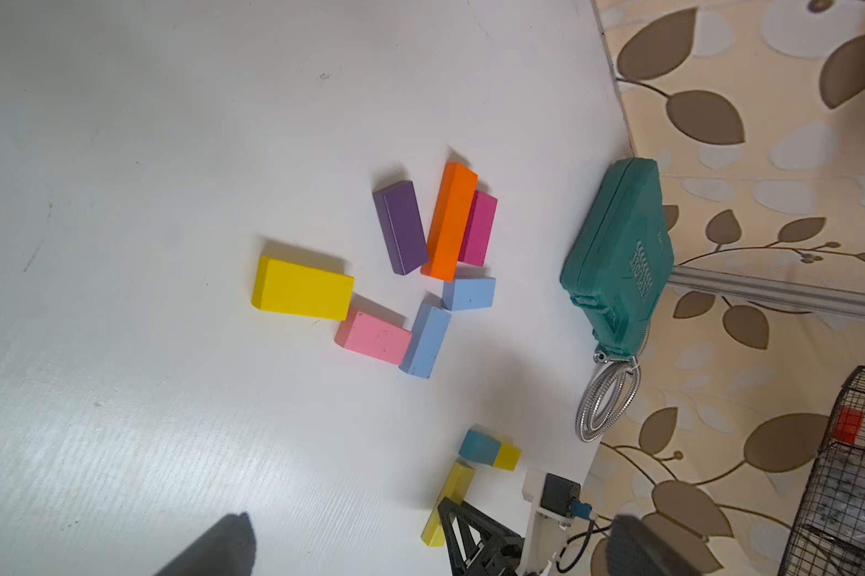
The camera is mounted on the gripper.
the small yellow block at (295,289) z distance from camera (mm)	230
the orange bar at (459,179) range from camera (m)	0.30
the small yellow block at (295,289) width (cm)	3
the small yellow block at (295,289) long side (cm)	6
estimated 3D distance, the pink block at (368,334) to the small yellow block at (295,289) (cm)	7
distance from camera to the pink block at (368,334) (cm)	28
